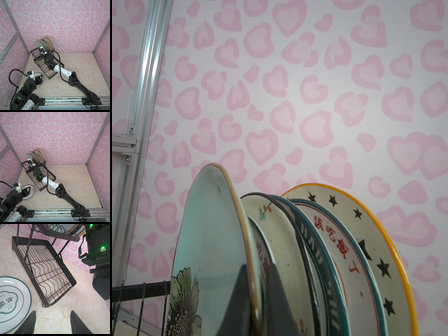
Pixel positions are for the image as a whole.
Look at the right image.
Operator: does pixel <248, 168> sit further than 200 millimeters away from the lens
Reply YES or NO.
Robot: YES
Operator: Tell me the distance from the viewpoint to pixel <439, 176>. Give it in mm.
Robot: I'd estimate 385 millimeters.
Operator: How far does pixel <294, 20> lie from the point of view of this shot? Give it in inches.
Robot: Around 16.1 inches.
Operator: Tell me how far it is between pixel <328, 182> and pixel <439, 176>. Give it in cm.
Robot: I'd say 19.2 centimeters.
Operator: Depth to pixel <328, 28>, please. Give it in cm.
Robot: The depth is 40.5 centimeters.
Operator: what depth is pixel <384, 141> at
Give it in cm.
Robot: About 39.4 centimeters.
